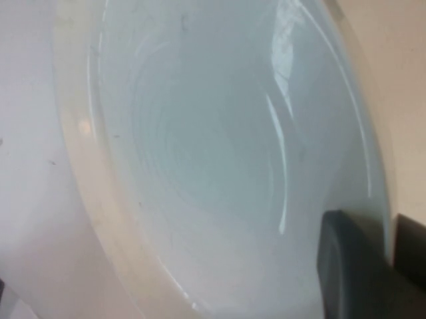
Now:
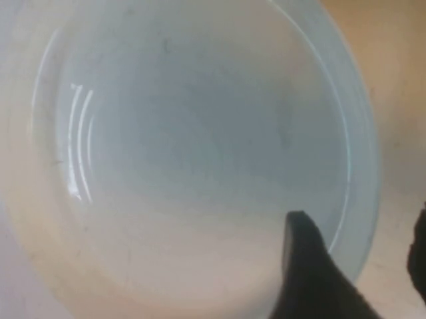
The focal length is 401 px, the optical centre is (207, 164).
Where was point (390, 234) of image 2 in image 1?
out of view
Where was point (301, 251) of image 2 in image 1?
on the gripper
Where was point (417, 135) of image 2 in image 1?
out of view
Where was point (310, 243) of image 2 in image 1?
on the gripper
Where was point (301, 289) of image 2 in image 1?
on the gripper
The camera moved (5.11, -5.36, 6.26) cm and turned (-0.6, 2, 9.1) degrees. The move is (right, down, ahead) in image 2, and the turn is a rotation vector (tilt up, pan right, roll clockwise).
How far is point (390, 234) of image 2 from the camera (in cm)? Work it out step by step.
Same point in image 1: out of view, so can't triangulate
Depth ≈ 15.5 cm
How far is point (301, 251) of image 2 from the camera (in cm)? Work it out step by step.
Same point in image 1: it moves with the camera, so can't triangulate
Depth ≈ 8.9 cm
